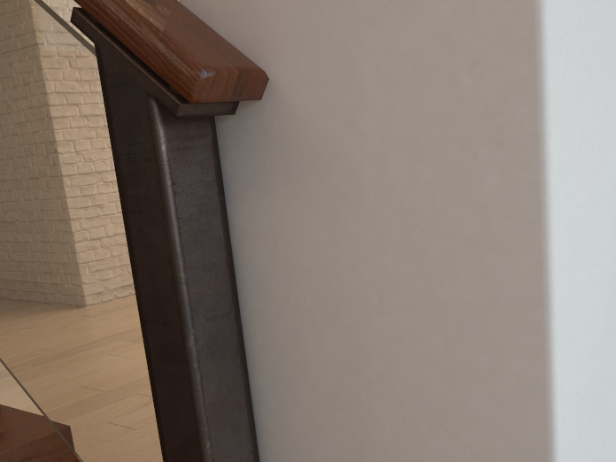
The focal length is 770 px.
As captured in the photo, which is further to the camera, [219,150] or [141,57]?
[219,150]

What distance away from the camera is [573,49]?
72cm

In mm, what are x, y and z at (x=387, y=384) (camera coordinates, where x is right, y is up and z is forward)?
(87, -169, 836)

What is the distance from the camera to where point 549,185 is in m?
0.69

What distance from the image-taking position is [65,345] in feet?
3.74

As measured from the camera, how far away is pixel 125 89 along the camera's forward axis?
2.92 ft

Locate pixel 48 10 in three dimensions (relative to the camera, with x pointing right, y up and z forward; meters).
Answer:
(-0.33, 0.28, 1.03)

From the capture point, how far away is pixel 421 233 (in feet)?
2.55

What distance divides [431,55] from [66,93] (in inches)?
20.0

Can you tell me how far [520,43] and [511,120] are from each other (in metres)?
0.06

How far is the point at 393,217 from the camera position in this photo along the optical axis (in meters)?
0.80

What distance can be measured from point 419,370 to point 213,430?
10.9 inches

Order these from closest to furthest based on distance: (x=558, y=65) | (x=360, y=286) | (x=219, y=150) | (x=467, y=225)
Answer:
(x=558, y=65), (x=467, y=225), (x=360, y=286), (x=219, y=150)

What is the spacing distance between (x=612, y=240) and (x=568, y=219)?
0.40 ft

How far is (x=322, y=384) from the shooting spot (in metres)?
0.90

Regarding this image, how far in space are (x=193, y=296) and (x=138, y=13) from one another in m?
0.31

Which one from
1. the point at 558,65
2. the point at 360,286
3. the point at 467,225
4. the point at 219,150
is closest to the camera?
the point at 558,65

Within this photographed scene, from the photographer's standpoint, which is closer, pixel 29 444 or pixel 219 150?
pixel 219 150

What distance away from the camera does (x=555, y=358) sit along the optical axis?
2.33ft

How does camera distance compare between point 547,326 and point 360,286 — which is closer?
point 547,326

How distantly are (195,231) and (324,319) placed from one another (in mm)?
181

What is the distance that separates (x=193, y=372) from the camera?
0.90m

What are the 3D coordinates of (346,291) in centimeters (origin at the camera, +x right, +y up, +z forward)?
(4, -7, 85)
